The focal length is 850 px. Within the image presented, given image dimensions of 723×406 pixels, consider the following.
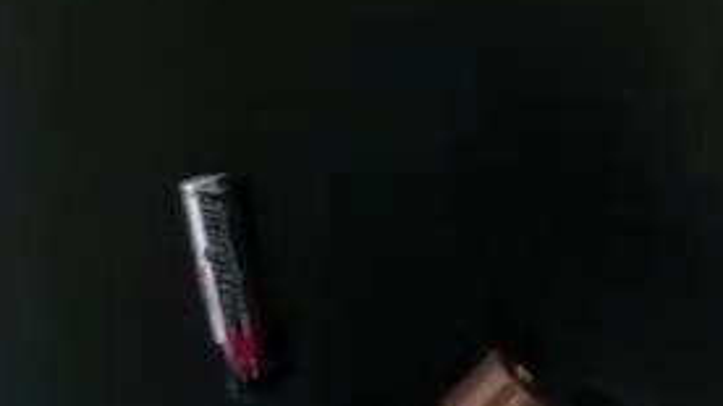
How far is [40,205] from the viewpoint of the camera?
0.182 m

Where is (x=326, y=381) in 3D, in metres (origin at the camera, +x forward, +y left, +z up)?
(0.171, 0.007, -0.036)

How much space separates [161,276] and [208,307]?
0.039 feet

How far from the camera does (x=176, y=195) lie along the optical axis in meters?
0.175

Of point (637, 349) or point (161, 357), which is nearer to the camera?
point (637, 349)

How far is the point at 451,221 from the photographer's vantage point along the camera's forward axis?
0.162 metres

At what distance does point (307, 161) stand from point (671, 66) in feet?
0.227

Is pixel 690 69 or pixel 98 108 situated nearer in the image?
pixel 690 69

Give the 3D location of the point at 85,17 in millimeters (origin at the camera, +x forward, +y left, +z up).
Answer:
(175, 55, 37)

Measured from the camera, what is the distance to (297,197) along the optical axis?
0.553 ft

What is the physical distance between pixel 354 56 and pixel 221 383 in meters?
0.073

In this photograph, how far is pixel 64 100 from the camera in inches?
7.03

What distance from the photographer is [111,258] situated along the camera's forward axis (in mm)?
180

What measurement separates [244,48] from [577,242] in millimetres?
74

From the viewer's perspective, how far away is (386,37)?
0.161 meters

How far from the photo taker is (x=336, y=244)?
168 millimetres

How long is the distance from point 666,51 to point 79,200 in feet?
0.391

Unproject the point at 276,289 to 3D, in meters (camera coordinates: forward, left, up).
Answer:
(0.172, 0.017, -0.018)

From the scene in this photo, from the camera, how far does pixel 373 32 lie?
0.531 ft

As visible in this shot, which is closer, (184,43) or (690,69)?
(690,69)

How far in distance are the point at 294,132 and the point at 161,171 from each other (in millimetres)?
29
